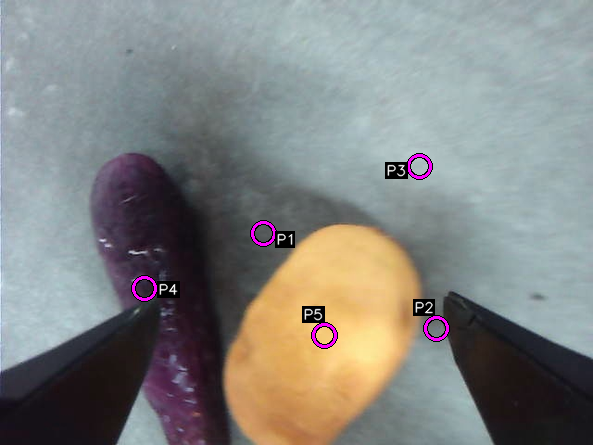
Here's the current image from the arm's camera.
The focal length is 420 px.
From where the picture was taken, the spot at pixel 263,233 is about twenty-two centimetres away.
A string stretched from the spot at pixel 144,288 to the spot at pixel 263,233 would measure six centimetres.
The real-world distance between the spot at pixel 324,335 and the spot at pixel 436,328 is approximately seven centimetres.
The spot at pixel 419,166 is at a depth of nineteen centimetres.
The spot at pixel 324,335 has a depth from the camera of fifteen centimetres.
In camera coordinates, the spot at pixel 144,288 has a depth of nineteen centimetres.
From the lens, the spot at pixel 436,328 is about nineteen centimetres away.
